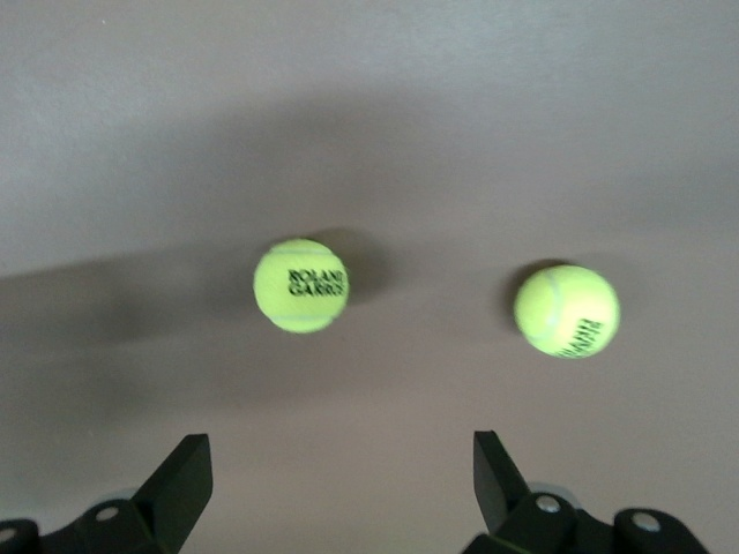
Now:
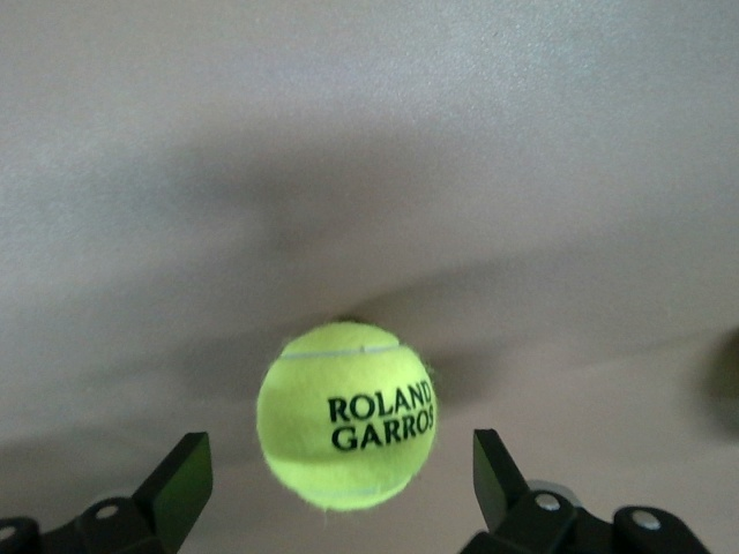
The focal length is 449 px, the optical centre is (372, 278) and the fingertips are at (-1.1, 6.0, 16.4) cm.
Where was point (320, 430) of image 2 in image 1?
[283, 285]
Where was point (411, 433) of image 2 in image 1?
[329, 293]
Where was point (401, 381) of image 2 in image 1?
[325, 267]
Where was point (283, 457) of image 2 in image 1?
[265, 298]
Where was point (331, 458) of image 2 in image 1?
[288, 299]
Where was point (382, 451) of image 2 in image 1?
[314, 300]
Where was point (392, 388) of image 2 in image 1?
[320, 269]
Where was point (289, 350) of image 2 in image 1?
[273, 249]
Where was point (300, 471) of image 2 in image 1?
[273, 305]
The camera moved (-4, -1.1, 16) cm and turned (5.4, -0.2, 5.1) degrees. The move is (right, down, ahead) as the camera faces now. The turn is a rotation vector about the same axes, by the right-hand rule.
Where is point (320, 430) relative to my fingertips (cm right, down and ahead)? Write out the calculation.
Match in image 1: (283, 285)
Lens distortion: small
Corrected for the turn = (283, 285) rotated by (-5.4, 0.2, -5.1) degrees = (287, 335)
Parallax in y = 335 - 430 = -95 px
Pixels from centre = 335 - 278 = 57 px
Depth = (focal length * move down - pixels from centre * move ahead) / parallax = (449 * (-1.1) - 57 * 16) / (-95) = (-493.9 - 912) / (-95) = -1405.9 / (-95) = 14.8 cm
Right of the camera = (x - centre x) * depth / focal length = (320 - 372) * 14.8 / 449 = -1.7 cm
Down from the camera = (y - centre y) * depth / focal length = (430 - 278) * 14.8 / 449 = 5.0 cm
Offset = (right, down, depth) - fingertips = (-1.7, 5.0, 14.8) - (-1.1, 6.0, 16.4) = (-0.6, -1.0, -1.6) cm
Between the fingers? maybe
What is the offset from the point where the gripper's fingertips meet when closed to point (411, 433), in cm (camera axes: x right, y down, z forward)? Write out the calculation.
Match in image 1: (329, 293)
Lens distortion: small
Corrected for the turn = (329, 293) rotated by (-5.4, 0.2, -5.1) degrees = (334, 339)
Parallax in y = 339 - 433 = -94 px
Pixels from centre = 339 - 278 = 61 px
Depth = (focal length * move down - pixels from centre * move ahead) / parallax = (449 * (-1.1) - 61 * 16) / (-94) = (-493.9 - 976) / (-94) = -1469.9 / (-94) = 15.6 cm
Right of the camera = (x - centre x) * depth / focal length = (411 - 372) * 15.6 / 449 = 1.4 cm
Down from the camera = (y - centre y) * depth / focal length = (433 - 278) * 15.6 / 449 = 5.4 cm
Offset = (right, down, depth) - fingertips = (1.4, 5.4, 15.6) - (-1.1, 6.0, 16.4) = (2.5, -0.6, -0.8) cm
Between the fingers? maybe
